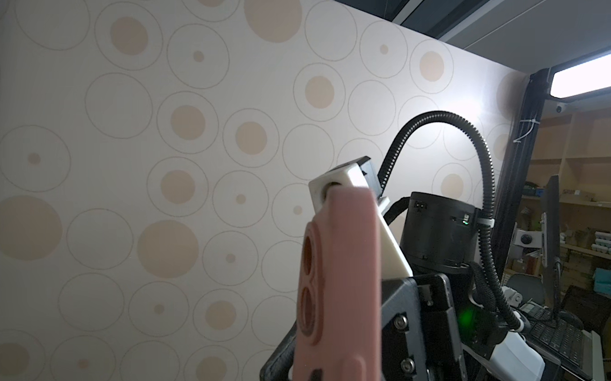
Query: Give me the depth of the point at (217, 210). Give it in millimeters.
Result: Maybe 610 mm.
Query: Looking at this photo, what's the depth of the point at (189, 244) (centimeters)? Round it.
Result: Its depth is about 61 cm.
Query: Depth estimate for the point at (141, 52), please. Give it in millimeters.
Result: It's about 583 mm away.
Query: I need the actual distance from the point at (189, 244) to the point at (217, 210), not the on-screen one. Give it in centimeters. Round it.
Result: roughly 8 cm
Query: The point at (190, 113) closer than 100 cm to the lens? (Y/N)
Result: Y
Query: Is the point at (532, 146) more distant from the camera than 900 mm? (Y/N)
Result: N
